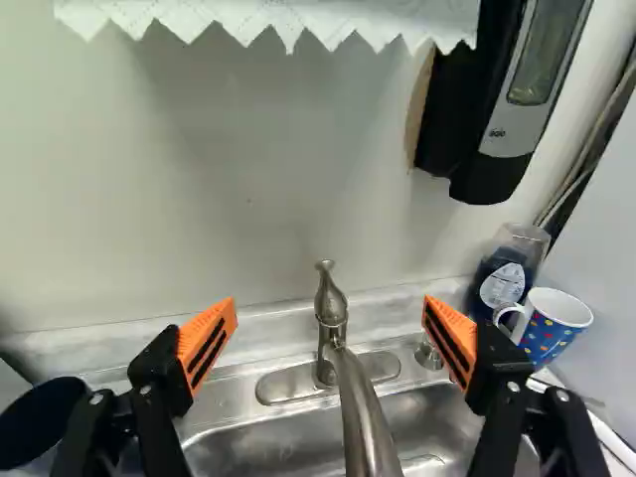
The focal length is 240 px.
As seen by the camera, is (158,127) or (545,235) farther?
(545,235)

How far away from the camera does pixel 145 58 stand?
0.238 metres

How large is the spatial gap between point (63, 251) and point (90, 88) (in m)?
0.231

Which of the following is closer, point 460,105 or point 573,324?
point 460,105

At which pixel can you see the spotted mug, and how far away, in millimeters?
(556, 331), 368 millimeters

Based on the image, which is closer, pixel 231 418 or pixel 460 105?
pixel 460 105

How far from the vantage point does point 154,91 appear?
0.255 m

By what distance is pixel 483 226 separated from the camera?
0.461 metres

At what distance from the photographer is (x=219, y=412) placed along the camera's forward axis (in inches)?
14.96

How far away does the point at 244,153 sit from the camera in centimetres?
30.7

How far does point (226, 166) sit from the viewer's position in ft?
1.021

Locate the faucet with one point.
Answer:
[363,417]

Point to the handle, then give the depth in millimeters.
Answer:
(327, 282), 317 millimeters

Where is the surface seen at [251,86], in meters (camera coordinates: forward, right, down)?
(0.271, -0.086, -0.187)

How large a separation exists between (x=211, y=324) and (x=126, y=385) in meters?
0.428

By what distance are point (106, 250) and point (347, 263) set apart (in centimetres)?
37.3

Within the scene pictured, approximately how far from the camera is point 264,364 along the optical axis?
451mm

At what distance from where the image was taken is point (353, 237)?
1.353ft

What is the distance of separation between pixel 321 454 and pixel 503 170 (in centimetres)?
53.6

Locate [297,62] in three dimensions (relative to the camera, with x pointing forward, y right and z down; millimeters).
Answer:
(267, -33, -213)
